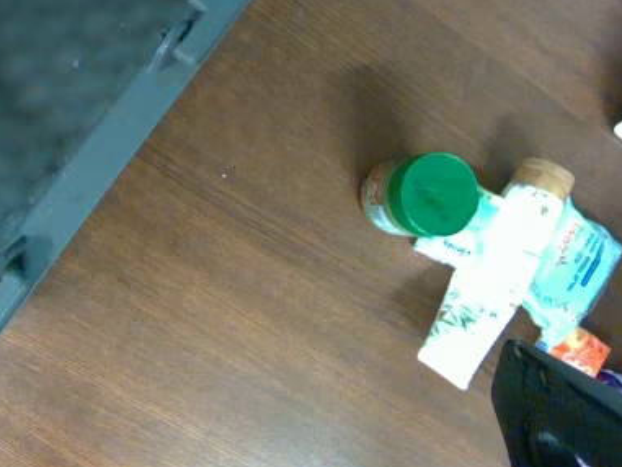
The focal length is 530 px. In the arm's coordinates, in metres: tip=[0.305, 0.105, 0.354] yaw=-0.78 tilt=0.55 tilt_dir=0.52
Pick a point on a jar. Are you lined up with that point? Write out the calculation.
Jar: at (422, 193)
Spot straight below the gripper: (168, 254)
Error right in the image ≈ 0.189 m
Error up in the image ≈ 0.051 m
Image right, in the arm's axes = (cos(yaw), sin(yaw)) = (cos(-0.78), sin(-0.78)) = (0.711, -0.703)
Image up, in the arm's axes = (-sin(yaw), cos(yaw)) = (0.703, 0.711)
Move = error right × image right + error up × image up = 0.189 × (0.711, -0.703) + 0.051 × (0.703, 0.711) = (0.170, -0.097) m
Target = tip + move = (0.305, 0.105) + (0.170, -0.097) = (0.475, 0.008) m
Distance to move = √(0.170² + (-0.097)²) = 0.196 m
Lined up (within 0.02 m)? 0.196 ≥ 0.02, so no
